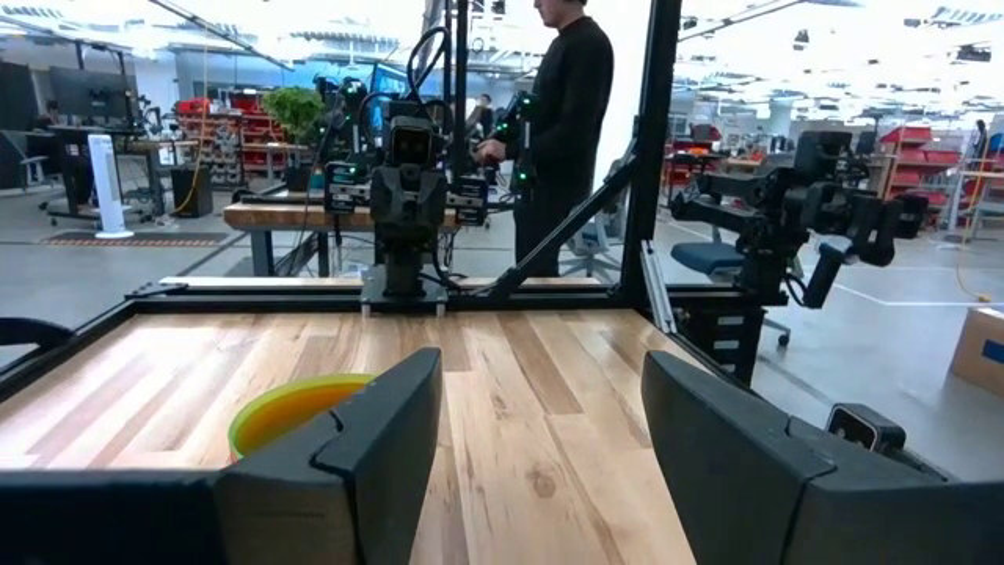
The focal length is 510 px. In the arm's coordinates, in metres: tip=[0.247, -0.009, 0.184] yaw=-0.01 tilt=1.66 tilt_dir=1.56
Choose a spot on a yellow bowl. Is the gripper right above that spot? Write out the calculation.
Yellow bowl: pixel (280, 410)
Spot straight below the gripper: below the image
Gap right in the image: about -0.150 m
Gap up in the image: about 0.191 m
Image right, in the arm's axes = (cos(yaw), sin(yaw)) = (cos(-0.01), sin(-0.01)) = (1.000, -0.010)
Image up, in the arm's axes = (-sin(yaw), cos(yaw)) = (0.010, 1.000)
Move = gap right * image right + gap up * image up = -0.150 * (1.000, -0.010) + 0.191 * (0.010, 1.000) = (-0.148, 0.193) m
New position = tip + move = (0.247, -0.009) + (-0.148, 0.193) = (0.099, 0.184) m
Length of the move = sqrt((-0.148)^2 + 0.193^2) = 0.243 m
Lined up (within 0.02 m)? 0.243 >= 0.02, so no
